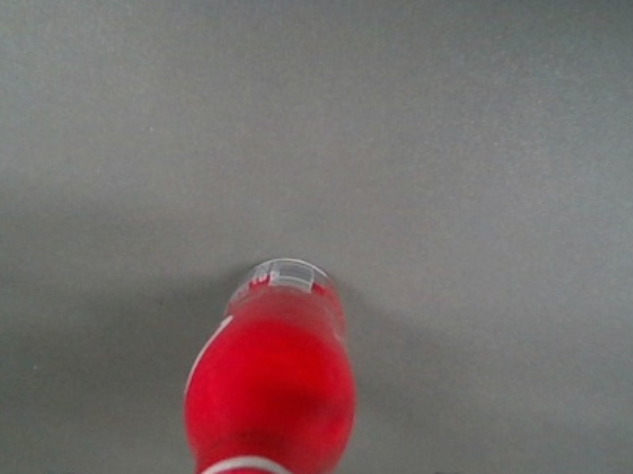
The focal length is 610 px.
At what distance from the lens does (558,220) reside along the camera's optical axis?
0.943 ft

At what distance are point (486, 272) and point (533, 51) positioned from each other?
101 mm

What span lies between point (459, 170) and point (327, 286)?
8.0 centimetres

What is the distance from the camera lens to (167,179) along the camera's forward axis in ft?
0.910

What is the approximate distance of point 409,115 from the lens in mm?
278

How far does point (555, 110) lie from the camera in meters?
0.280

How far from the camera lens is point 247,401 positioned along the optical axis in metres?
0.149

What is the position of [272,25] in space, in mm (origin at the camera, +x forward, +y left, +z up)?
(270, 20, 92)

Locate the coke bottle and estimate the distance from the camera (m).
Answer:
[266, 449], 0.129 m

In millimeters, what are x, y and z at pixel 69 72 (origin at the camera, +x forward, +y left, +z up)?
(269, 110, 73)

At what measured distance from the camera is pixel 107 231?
27.9 cm

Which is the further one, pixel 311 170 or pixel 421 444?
pixel 421 444

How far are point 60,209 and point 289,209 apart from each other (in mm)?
107

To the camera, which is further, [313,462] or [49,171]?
[49,171]

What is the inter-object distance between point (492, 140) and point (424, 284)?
0.072 metres

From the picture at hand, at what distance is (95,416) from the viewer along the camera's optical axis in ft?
0.958

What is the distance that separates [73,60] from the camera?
0.880 feet

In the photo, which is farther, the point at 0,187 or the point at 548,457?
the point at 548,457
